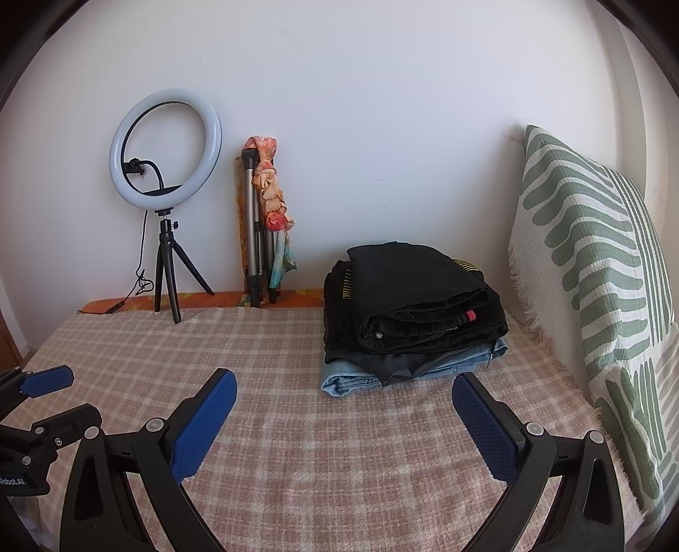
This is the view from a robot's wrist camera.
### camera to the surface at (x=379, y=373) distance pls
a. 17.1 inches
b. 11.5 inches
b

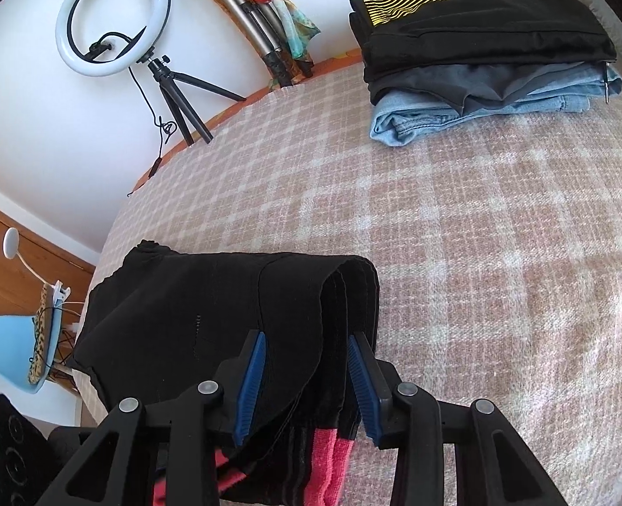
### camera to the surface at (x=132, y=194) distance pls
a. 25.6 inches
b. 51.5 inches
a

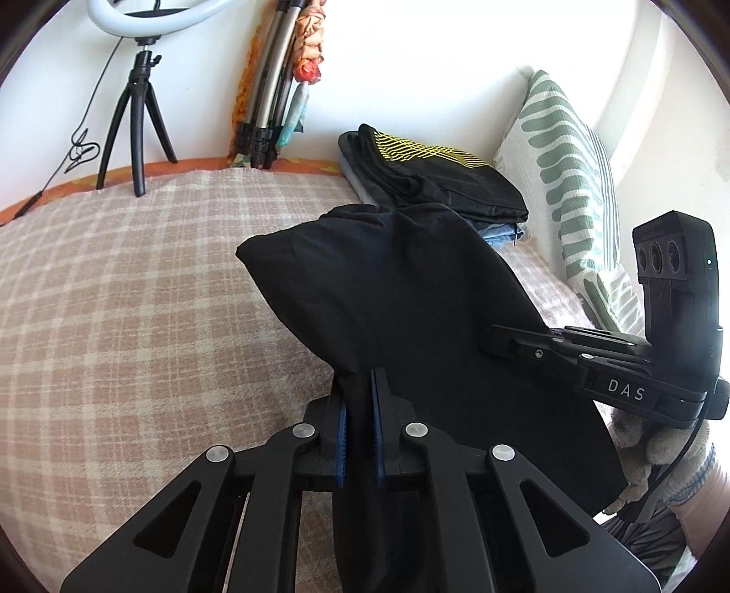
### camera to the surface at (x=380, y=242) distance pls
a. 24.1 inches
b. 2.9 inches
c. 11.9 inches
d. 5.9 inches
d

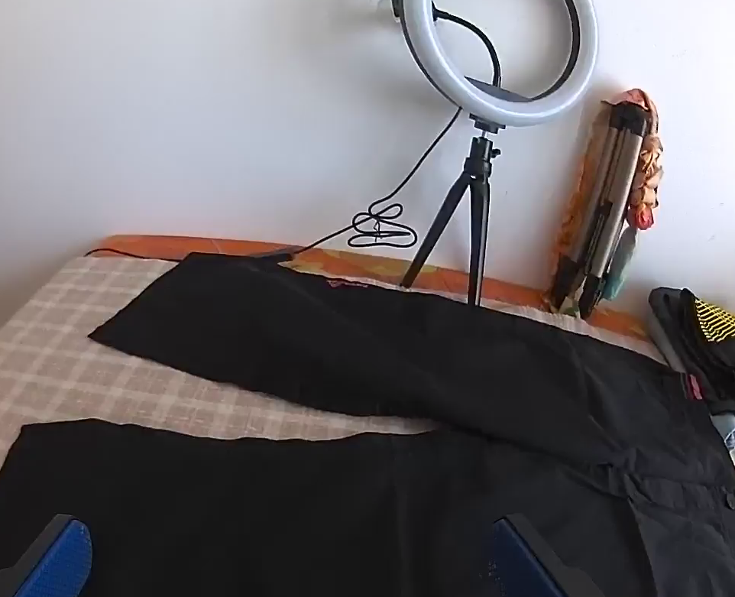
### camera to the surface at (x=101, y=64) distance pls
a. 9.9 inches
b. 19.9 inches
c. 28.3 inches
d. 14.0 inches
b

